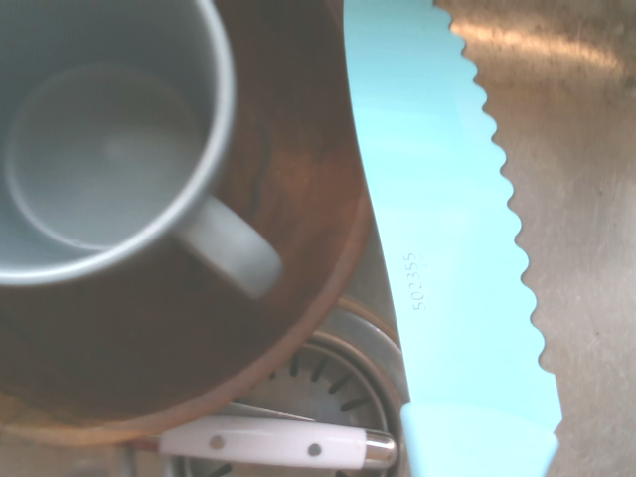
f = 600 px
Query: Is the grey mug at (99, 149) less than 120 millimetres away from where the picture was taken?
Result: no
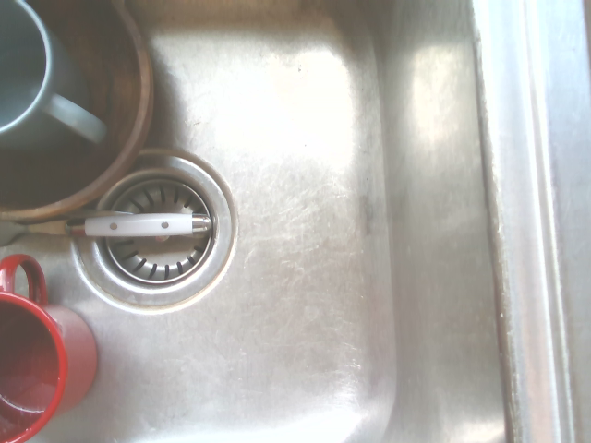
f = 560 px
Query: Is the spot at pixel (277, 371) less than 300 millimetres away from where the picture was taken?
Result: no
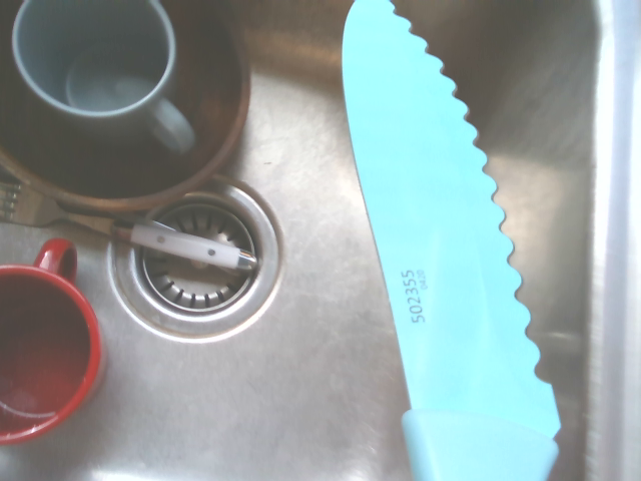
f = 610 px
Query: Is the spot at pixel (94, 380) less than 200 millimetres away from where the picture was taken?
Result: no
